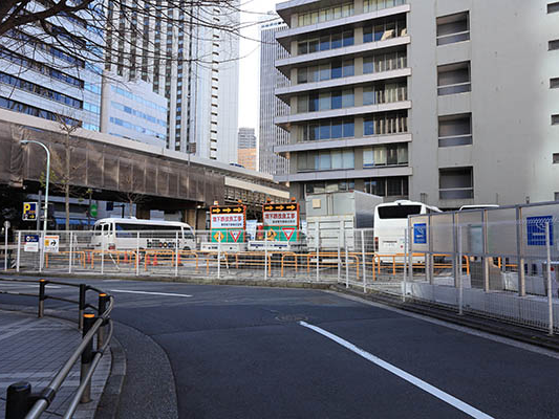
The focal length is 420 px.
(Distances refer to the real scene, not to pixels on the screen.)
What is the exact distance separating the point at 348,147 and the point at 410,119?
582 centimetres

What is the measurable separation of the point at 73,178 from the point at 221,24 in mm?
34029

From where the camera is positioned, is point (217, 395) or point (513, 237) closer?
point (217, 395)

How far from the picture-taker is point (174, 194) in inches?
1802

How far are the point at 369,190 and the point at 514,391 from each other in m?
33.1

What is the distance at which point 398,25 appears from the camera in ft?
121

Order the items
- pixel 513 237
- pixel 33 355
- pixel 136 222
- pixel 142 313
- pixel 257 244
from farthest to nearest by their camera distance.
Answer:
1. pixel 136 222
2. pixel 257 244
3. pixel 142 313
4. pixel 513 237
5. pixel 33 355

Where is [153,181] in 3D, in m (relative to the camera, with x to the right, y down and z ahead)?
(-12.85, -2.84, 43.21)

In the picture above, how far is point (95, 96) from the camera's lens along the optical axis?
70300 mm

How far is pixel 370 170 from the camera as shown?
3600cm

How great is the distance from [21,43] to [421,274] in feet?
39.1

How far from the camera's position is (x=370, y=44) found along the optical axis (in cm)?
3635

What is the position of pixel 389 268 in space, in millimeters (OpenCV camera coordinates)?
(3845, 2067, 14479)

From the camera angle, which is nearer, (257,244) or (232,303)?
(232,303)

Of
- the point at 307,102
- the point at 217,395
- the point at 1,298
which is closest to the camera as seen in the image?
the point at 217,395

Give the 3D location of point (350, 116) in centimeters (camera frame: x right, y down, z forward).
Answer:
(646, -838, 3764)

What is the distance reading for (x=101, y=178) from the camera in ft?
125

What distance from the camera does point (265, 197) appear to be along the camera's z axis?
76.2 m

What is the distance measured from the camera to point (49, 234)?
20.5 m

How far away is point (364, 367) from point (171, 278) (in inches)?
510

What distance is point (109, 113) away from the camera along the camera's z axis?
7473 cm

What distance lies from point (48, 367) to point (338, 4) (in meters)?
40.7

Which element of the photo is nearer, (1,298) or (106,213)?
(1,298)
